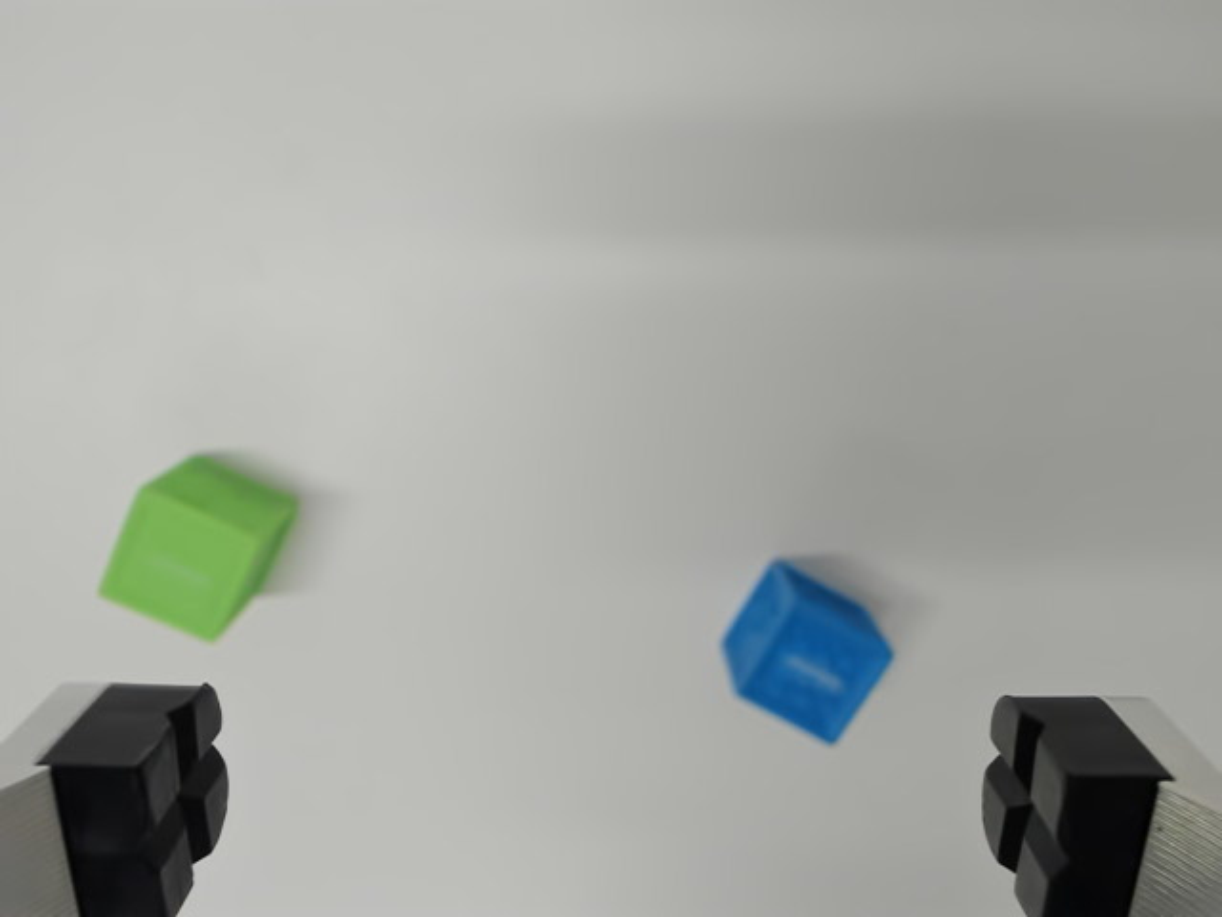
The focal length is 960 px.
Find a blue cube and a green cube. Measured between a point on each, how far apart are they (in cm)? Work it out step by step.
Blue cube: at (806, 650), depth ≈ 43.4 cm
Green cube: at (195, 545), depth ≈ 41.0 cm
Difference across the image ≈ 26.7 cm
Depth difference = 43.4 − 41.0 = 2.4 cm
Distance = √(difference across the image² + depth difference²) = √(26.7² + 2.4²) = 26.8 cm
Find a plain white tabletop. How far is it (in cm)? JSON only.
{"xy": [611, 287], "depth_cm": 44.3}
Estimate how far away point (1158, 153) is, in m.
0.431
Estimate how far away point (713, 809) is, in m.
0.512
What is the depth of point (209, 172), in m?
0.428
